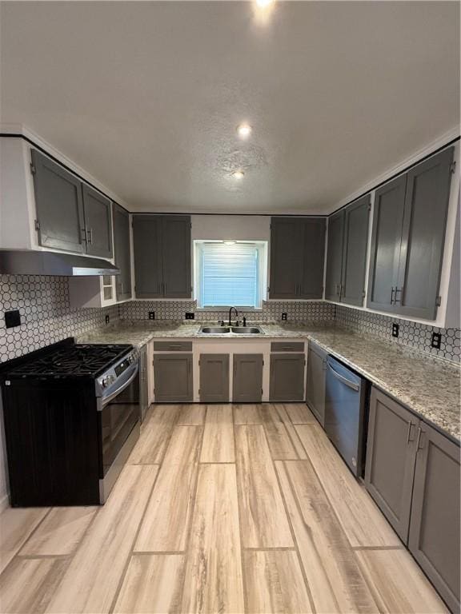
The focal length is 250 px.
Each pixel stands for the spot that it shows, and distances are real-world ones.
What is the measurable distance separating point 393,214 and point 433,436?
160cm

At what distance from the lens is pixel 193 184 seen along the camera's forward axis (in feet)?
8.05

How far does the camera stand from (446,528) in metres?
1.18

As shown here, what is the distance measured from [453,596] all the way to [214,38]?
2.59 m

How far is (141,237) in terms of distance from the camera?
3.32 metres

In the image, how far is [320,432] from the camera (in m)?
2.62

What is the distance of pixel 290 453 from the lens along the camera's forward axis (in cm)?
230

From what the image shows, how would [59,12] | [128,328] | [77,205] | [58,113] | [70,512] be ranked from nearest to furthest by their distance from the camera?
[59,12] → [58,113] → [70,512] → [77,205] → [128,328]

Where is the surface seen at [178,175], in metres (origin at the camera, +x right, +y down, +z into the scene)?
(-0.46, -1.16, 2.25)

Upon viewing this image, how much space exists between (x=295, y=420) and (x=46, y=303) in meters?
2.71

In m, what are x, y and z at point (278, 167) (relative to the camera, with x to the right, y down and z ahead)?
(0.39, -1.14, 2.08)

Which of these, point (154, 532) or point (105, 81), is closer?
point (105, 81)

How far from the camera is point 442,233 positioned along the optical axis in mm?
1569

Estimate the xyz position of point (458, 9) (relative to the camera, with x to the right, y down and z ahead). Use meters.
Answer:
(0.77, -1.01, 0.87)

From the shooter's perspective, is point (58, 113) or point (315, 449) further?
point (315, 449)

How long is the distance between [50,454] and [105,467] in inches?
14.4

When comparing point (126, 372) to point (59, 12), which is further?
point (126, 372)

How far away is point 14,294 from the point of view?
1.81 metres

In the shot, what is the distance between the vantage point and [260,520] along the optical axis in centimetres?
166

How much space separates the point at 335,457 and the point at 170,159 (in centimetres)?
284

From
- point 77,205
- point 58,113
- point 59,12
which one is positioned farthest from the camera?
point 77,205

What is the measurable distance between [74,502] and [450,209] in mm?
3092

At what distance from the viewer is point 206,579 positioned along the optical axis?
1.32m
